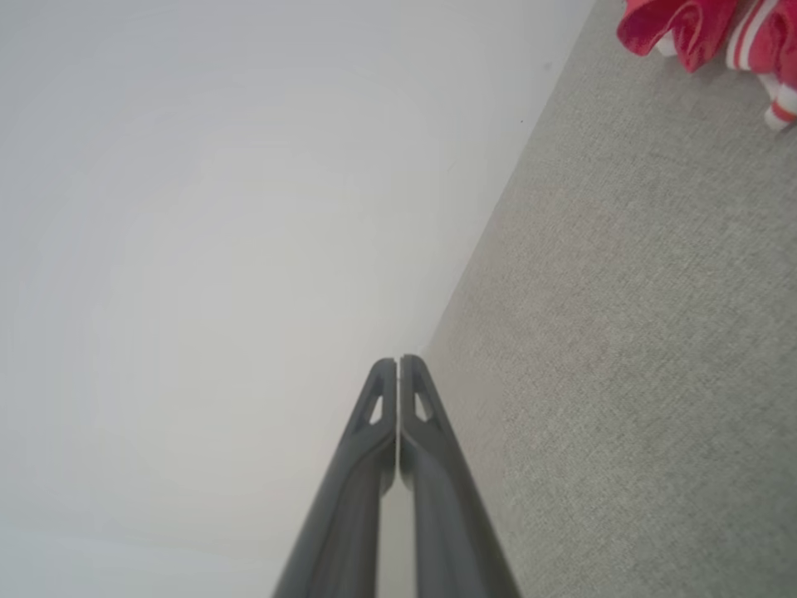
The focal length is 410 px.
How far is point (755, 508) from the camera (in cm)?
12.3
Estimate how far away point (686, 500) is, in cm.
14.3
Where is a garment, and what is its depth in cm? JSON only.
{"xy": [691, 22], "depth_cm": 15.5}
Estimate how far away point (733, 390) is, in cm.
13.6
